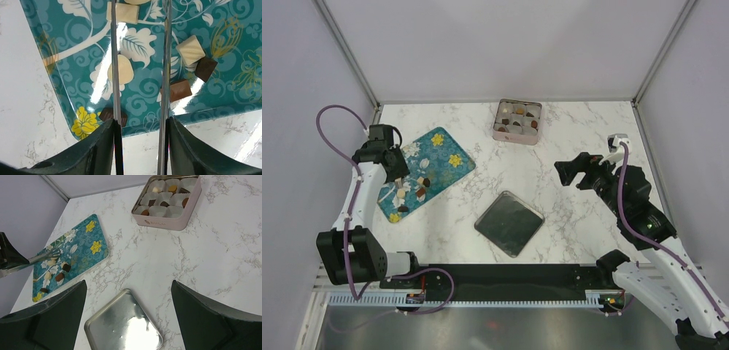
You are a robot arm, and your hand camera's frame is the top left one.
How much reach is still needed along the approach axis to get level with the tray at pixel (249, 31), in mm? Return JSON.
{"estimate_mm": 138}
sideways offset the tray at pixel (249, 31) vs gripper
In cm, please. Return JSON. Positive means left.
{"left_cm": -12.7}
